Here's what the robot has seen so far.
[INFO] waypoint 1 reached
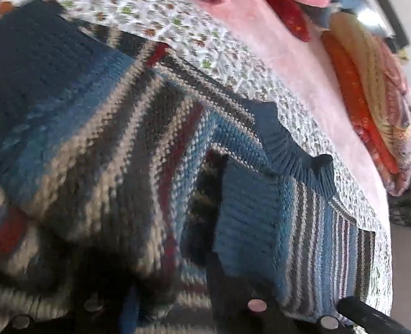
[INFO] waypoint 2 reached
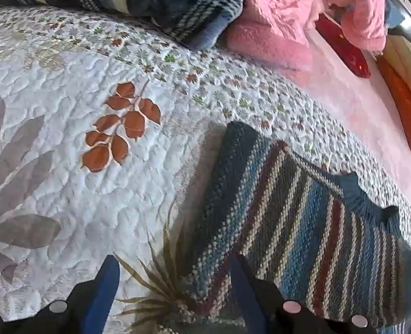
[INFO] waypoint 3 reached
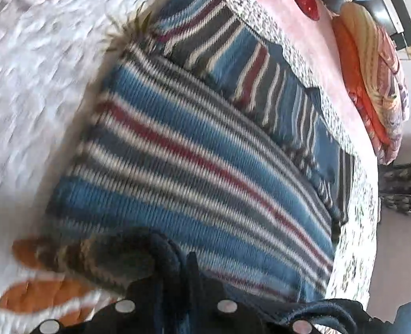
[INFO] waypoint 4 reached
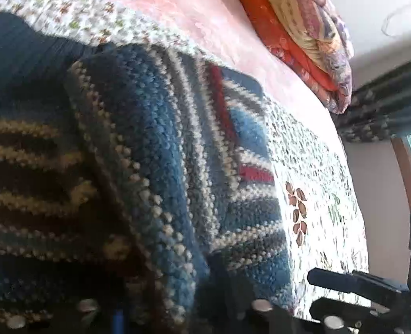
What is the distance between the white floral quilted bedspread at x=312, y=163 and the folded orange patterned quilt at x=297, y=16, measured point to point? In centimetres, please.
About 40.6cm.
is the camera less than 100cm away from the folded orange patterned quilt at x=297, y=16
Yes.
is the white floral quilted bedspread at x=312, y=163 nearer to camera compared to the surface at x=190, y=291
No.
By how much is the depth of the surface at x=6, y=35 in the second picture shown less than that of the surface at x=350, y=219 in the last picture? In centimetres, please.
39.9cm.
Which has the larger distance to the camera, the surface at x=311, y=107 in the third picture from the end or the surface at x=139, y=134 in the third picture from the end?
The surface at x=311, y=107 in the third picture from the end.
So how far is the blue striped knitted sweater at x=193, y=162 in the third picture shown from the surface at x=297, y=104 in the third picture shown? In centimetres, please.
About 24.2cm.
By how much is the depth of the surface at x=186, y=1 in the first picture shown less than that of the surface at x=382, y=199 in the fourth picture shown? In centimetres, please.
164.6cm.
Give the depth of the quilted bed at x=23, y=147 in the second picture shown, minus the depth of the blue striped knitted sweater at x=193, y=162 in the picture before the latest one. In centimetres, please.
-7.1cm.
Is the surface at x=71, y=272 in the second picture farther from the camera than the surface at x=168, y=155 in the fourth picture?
Yes.
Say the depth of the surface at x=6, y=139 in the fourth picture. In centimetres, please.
About 10.1cm.
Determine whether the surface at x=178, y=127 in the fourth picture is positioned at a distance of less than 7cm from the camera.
No.
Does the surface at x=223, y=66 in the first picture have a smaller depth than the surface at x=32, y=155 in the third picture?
No.
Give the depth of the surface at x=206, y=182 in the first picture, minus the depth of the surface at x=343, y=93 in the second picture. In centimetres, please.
-28.3cm.
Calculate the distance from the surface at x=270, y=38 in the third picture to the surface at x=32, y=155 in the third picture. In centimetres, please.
About 44.3cm.
